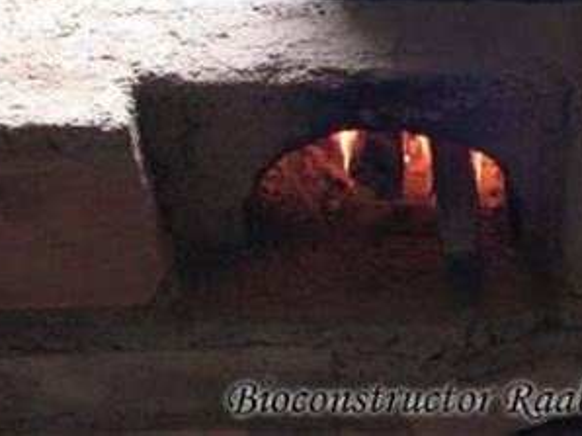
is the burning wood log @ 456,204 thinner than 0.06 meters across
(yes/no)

Yes.

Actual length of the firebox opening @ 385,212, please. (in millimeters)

200 millimeters.

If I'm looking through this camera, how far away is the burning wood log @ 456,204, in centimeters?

142.4 centimeters.

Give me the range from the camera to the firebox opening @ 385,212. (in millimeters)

1524 millimeters.

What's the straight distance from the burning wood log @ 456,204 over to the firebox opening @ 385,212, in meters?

0.114 meters.

